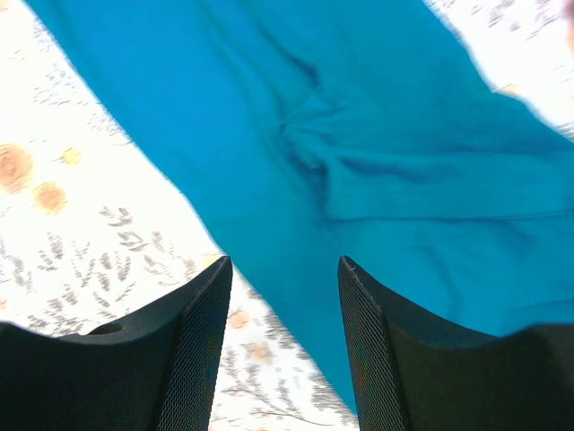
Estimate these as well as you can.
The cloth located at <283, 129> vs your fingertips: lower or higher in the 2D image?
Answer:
higher
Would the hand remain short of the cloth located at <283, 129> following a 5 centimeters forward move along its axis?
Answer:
yes
